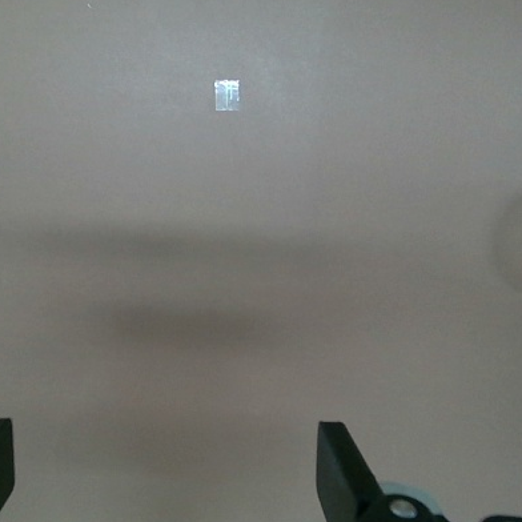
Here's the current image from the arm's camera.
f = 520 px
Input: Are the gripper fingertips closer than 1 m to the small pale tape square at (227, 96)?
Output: yes
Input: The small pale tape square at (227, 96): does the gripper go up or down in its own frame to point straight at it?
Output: up
